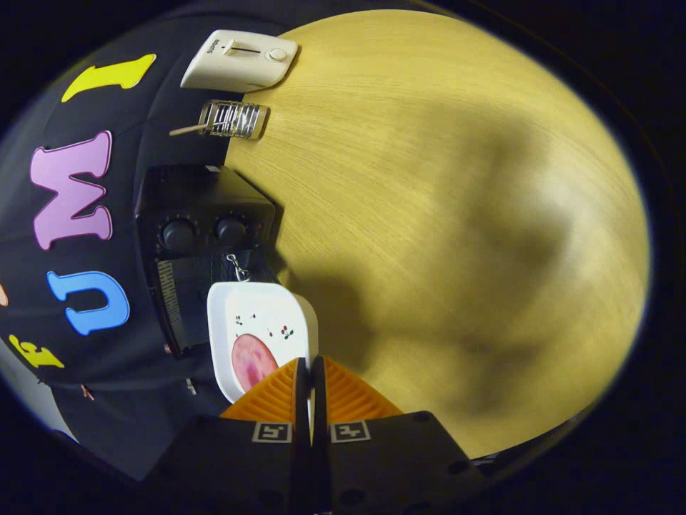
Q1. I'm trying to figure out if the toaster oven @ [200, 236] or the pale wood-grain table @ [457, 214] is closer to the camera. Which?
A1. Pretty sure it's the pale wood-grain table.

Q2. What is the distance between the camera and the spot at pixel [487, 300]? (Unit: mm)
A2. The depth is 149 mm.

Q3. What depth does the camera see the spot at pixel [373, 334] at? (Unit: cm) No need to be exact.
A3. 21 cm, roughly.

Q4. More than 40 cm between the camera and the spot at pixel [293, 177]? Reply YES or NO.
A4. NO

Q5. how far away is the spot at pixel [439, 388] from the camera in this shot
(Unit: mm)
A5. Looks like 166 mm.

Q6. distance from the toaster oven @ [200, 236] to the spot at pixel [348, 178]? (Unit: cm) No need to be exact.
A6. They're about 19 cm apart.

